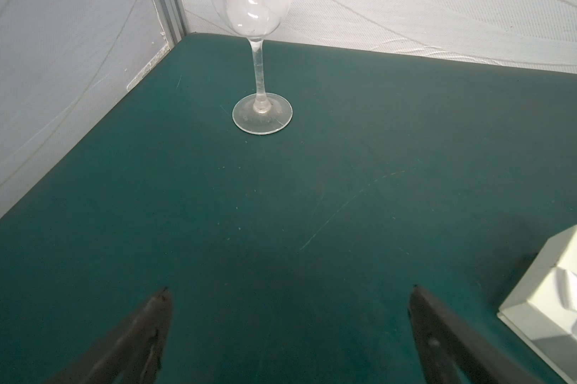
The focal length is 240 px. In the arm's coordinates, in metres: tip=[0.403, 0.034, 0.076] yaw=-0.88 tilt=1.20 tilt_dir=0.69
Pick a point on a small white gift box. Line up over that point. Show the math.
Small white gift box: at (566, 309)
Spot straight below the gripper: (290, 334)
Offset right in the picture ≈ 0.147 m
Offset up in the picture ≈ 0.005 m
Picture right, in the arm's axes = (cos(yaw), sin(yaw)) = (cos(-0.88), sin(-0.88)) = (0.637, -0.771)
Picture up, in the arm's axes = (-sin(yaw), cos(yaw)) = (0.771, 0.637)
Move = offset right × picture right + offset up × picture up = 0.147 × (0.637, -0.771) + 0.005 × (0.771, 0.637) = (0.097, -0.110) m
Target = tip + move = (0.403, 0.034) + (0.097, -0.110) = (0.500, -0.076) m
Distance to move = √(0.097² + (-0.110)²) = 0.147 m
Already lined up (within 0.02 m)? 0.147 ≥ 0.02, so no
